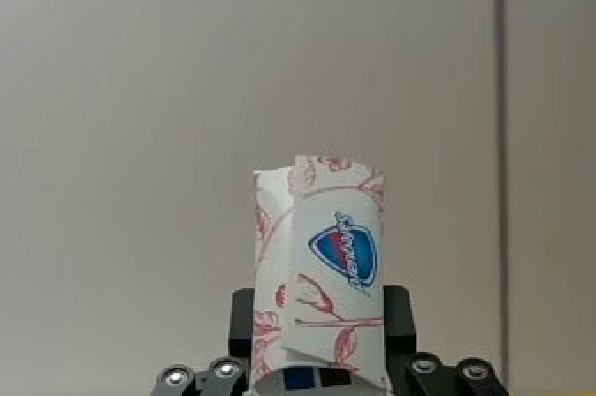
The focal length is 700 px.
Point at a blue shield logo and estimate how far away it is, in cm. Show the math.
Position in the image: (343, 246)
Endpoints: (324, 229), (375, 270)
Span in the image = √((375 − 324)² + (270 − 229)²) = 65 px
True span ≈ 1.4 cm
Distance from the camera = focal length × true span ÷ span in the image = 700 × 1.4 ÷ 65 = 15.1 cm
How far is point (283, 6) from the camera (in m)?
0.440
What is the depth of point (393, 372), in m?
0.157
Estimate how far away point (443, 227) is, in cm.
47.3
